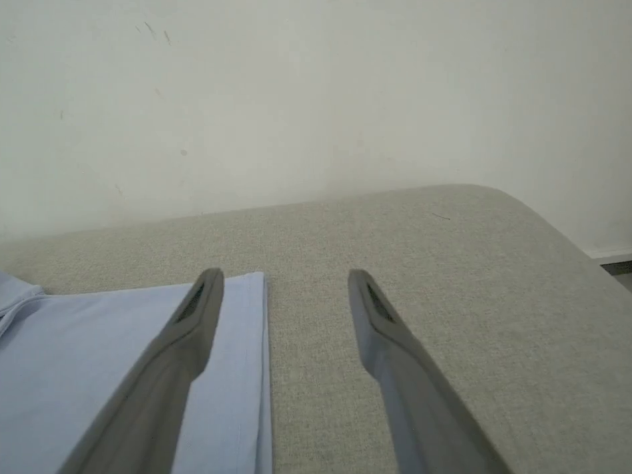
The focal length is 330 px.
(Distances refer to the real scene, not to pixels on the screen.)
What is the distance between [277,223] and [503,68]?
1.240ft

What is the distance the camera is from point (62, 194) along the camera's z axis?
0.51 m

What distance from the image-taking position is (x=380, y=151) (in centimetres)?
52.6

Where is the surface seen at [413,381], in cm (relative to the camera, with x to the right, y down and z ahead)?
(2.1, 3.1, 6.9)

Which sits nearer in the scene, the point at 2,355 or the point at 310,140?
the point at 2,355

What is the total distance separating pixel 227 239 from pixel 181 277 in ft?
0.24

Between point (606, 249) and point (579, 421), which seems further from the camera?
point (606, 249)

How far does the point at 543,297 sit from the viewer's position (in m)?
0.28

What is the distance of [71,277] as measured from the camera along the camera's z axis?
315mm

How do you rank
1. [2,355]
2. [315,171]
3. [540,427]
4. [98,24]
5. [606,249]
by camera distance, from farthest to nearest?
[606,249]
[315,171]
[98,24]
[2,355]
[540,427]

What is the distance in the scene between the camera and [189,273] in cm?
30.8

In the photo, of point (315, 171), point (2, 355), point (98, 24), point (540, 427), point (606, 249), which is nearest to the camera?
point (540, 427)

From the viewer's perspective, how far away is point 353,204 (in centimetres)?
42.2

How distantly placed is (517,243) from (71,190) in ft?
2.05

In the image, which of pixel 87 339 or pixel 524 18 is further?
pixel 524 18

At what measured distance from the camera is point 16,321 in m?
0.26

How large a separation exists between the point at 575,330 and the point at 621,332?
3.5cm

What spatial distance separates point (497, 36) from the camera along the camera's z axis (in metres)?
0.45

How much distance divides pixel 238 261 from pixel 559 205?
59.5 cm

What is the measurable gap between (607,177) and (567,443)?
0.58 meters

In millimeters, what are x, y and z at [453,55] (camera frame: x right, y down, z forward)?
(181, -239, 461)

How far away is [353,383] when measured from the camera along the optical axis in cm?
21.4

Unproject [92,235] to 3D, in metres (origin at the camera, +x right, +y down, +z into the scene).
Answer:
(-0.288, -0.003, 0.401)
